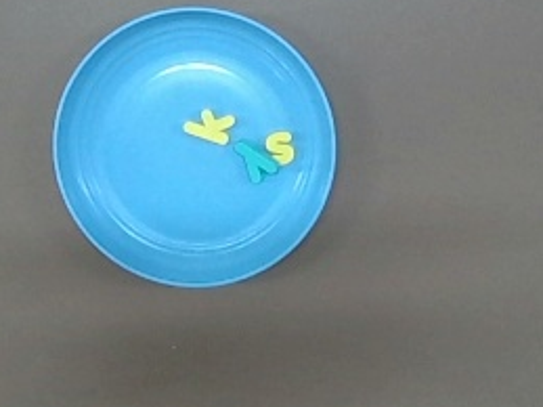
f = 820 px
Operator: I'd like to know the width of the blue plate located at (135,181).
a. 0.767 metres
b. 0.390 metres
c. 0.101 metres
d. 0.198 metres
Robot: d
